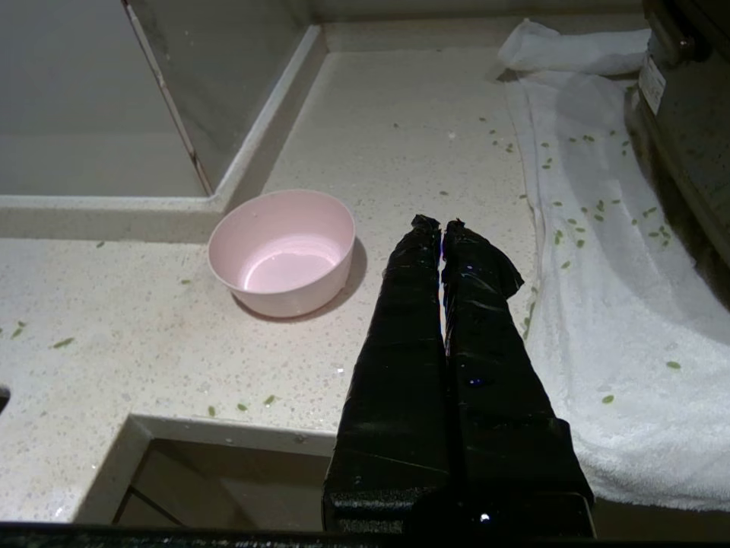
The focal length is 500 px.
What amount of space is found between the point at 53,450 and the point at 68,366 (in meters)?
0.069

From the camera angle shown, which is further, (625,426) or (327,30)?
(327,30)

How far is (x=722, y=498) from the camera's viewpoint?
0.285 meters

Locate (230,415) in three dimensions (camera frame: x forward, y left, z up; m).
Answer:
(0.350, 0.094, -0.098)

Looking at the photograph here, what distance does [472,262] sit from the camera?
11.4cm

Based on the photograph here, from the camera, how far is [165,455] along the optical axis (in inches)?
15.53

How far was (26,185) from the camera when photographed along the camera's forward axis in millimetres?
470

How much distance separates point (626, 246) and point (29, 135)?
0.508 metres

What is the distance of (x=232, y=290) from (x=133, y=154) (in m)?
0.155

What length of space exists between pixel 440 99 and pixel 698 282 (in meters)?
0.366

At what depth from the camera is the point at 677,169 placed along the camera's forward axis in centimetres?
38.1

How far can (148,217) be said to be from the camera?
454 millimetres

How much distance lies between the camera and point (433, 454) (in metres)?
0.071

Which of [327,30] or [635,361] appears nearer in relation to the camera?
[635,361]

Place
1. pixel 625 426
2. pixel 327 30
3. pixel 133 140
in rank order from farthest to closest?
pixel 327 30 → pixel 133 140 → pixel 625 426

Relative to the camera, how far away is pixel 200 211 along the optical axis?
441 mm

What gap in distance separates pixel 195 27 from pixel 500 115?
0.336 m

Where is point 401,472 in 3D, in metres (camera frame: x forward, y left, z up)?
(0.069, -0.005, -0.028)

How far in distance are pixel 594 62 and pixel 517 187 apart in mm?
233

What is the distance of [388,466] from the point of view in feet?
0.229

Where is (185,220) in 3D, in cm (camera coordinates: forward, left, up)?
(44.9, 15.9, 4.8)

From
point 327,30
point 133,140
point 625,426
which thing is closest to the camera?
point 625,426
